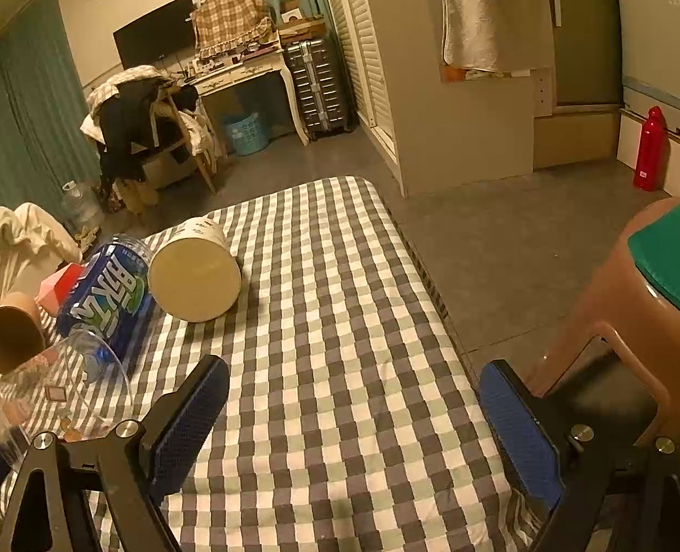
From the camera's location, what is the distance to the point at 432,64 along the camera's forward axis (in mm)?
965

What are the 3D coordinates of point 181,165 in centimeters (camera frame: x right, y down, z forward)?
(-115.6, -78.9, 215.5)

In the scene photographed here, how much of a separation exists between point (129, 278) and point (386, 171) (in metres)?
1.479

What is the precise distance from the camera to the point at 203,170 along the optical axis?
1826 mm

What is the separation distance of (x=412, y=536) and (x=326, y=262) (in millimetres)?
208

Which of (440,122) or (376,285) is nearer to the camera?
(376,285)

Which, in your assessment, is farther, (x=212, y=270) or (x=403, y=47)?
(x=403, y=47)

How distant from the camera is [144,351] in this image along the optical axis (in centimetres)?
24.2

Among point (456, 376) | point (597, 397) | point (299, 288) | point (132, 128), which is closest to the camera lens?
point (456, 376)

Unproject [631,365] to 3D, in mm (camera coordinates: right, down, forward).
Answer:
(288, 93, 233)

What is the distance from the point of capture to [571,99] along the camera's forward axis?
108.4 cm

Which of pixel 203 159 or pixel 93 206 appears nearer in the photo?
pixel 203 159

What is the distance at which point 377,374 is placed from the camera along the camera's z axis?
0.183 m

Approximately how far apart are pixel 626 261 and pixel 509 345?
55.0 cm

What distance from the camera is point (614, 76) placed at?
974 millimetres

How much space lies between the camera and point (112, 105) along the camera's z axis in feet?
3.881

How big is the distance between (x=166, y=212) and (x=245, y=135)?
2.699ft

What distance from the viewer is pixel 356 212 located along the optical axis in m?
0.323

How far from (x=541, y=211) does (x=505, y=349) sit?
0.643 metres

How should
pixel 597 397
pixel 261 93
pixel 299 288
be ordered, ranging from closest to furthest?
1. pixel 299 288
2. pixel 597 397
3. pixel 261 93

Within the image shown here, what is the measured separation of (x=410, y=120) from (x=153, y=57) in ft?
7.365

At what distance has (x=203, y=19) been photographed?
5.838 ft

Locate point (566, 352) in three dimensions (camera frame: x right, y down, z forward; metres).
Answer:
(0.304, 0.106, 0.374)
